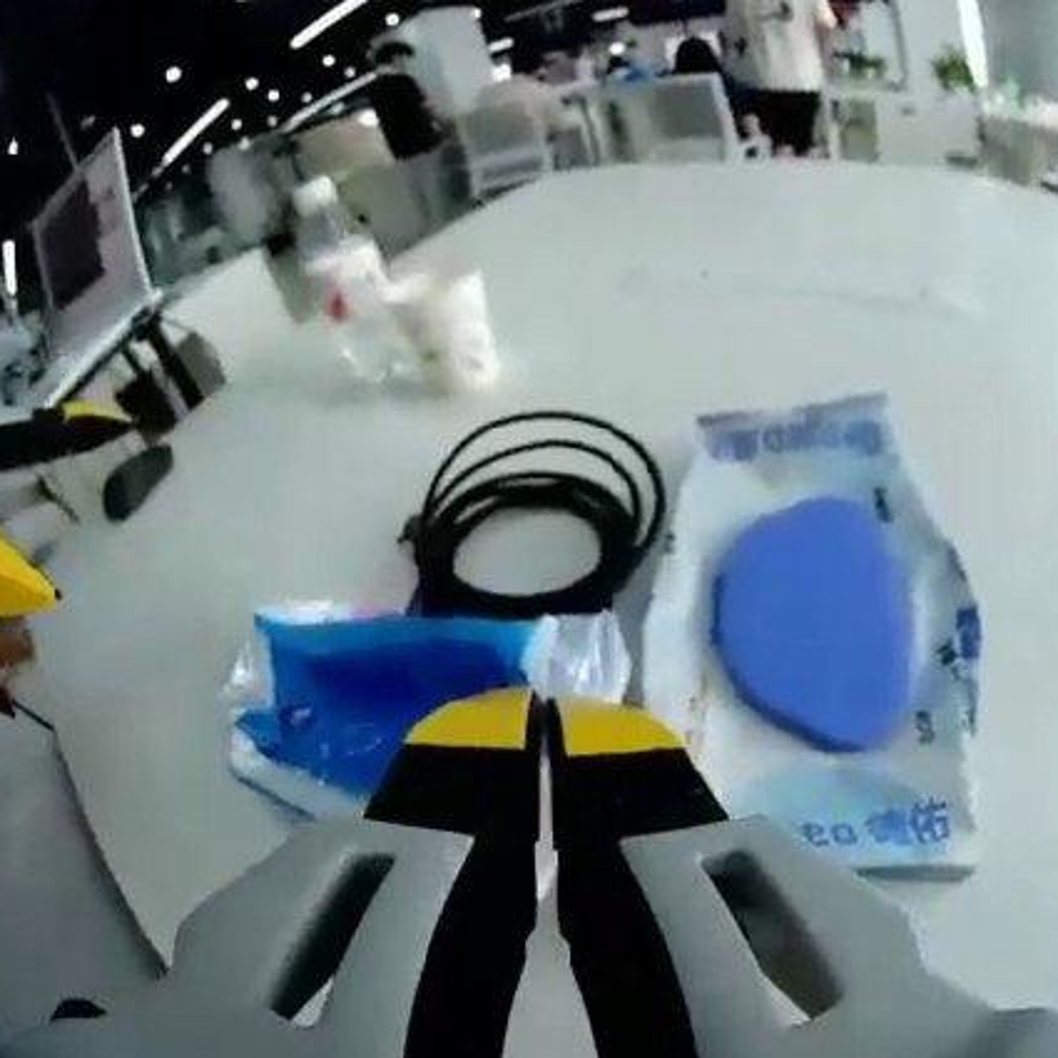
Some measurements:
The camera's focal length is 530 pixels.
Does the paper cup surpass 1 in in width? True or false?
true

